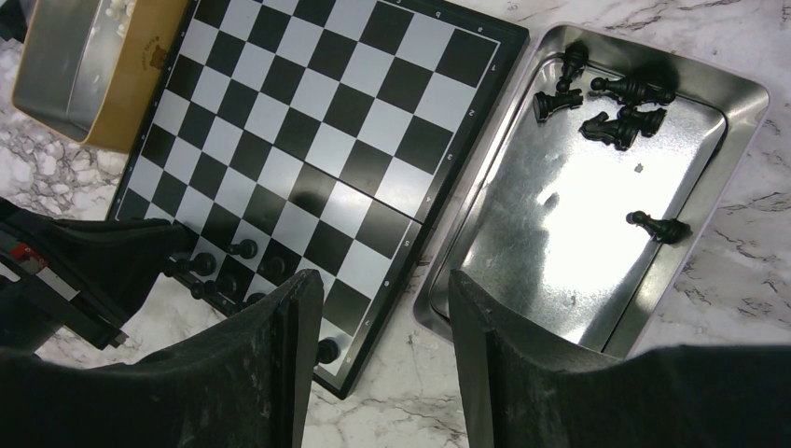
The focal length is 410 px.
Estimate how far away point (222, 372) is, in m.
0.067
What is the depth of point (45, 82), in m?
0.384
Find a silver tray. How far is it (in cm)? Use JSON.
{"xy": [536, 233], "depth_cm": 26.4}
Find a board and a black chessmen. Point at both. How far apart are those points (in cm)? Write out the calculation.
Board: at (325, 97), depth ≈ 30.0 cm
Black chessmen: at (548, 103), depth ≈ 25.3 cm
Gap in the image plane ≈ 14.9 cm
Depth gap = 30.0 − 25.3 = 4.7 cm
Distance = √(gap in the image plane² + depth gap²) = √(14.9² + 4.7²) = 15.6 cm
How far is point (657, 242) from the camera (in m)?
0.242
